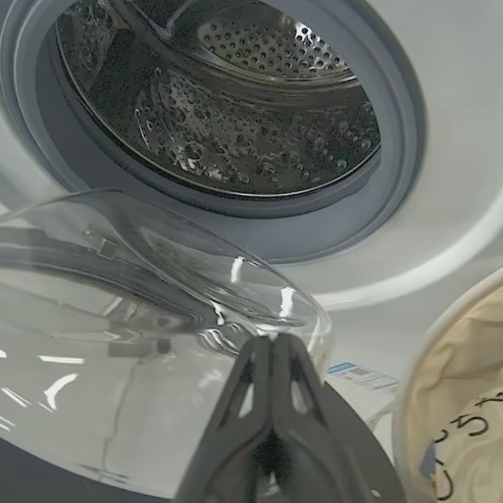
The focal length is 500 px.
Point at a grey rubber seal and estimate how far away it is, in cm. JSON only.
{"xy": [297, 229], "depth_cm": 53.2}
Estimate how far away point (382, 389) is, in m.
0.797
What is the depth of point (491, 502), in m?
0.396
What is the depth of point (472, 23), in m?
0.276
